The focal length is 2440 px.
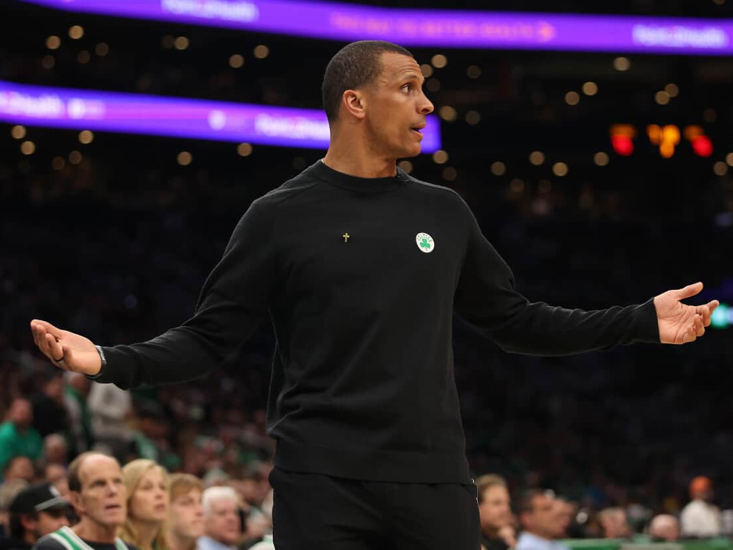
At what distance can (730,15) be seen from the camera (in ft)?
196

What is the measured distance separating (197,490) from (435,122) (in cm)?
4371

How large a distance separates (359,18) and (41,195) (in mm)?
10197

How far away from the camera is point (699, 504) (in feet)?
80.4

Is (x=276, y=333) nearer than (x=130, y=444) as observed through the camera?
Yes

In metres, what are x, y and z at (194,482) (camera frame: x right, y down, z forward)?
(-0.85, 1.03, 12.09)

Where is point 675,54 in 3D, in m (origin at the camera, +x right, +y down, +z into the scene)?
(7.28, -5.18, 57.45)

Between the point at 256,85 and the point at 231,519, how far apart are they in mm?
41637

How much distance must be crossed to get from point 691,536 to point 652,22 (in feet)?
125

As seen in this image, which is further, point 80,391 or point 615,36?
point 615,36

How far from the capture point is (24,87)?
45.3 metres

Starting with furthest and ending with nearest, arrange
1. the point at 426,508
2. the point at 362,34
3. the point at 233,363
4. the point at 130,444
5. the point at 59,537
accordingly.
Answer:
the point at 362,34 > the point at 233,363 > the point at 130,444 > the point at 59,537 > the point at 426,508

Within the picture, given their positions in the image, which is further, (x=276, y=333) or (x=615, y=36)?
(x=615, y=36)

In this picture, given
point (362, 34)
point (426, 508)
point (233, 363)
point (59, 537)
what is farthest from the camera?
point (362, 34)

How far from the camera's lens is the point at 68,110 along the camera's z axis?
152ft

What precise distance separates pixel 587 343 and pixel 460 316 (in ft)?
1.51

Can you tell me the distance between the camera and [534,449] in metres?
40.1

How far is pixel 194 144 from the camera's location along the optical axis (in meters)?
51.7

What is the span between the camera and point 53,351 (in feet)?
15.9

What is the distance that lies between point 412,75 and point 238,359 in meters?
37.0

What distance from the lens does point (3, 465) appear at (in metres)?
18.6

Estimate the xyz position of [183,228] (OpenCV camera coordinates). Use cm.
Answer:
(-357, -90, 4771)

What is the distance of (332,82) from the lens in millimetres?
5594
